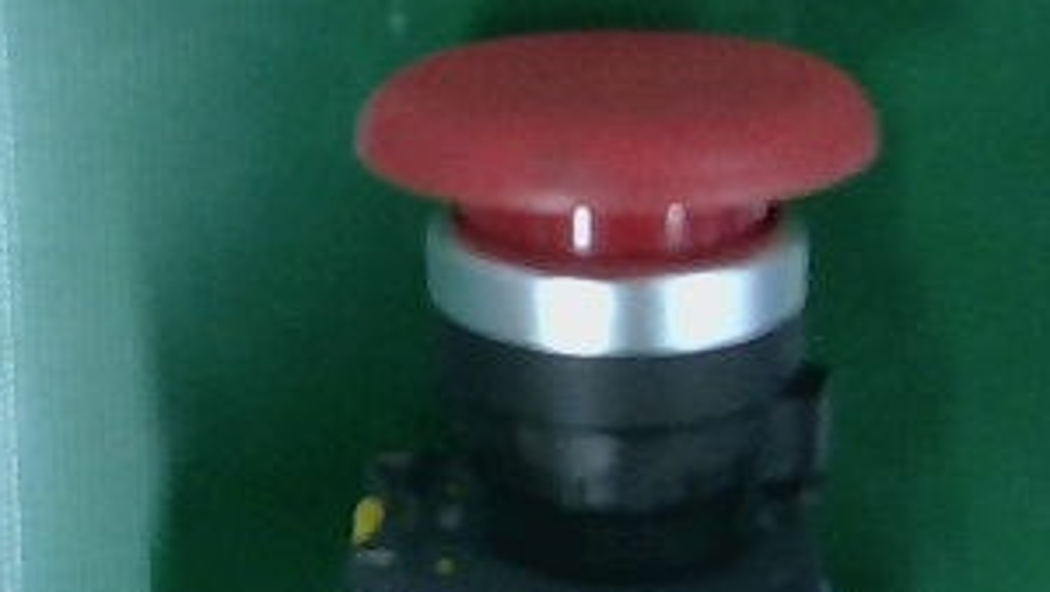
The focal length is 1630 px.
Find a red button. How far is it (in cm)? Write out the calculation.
Pixel: (579, 145)
Edge pixels: (358, 148), (876, 148)
Size in the image = 876 - 358 = 518 px
Physical size ≈ 4.2 cm
Distance = focal length × physical size / size in the image = 1630 × 4.2 / 518 = 13.2 cm
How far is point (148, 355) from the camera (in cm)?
15.3
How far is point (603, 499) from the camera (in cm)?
12.9
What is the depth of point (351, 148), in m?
0.148
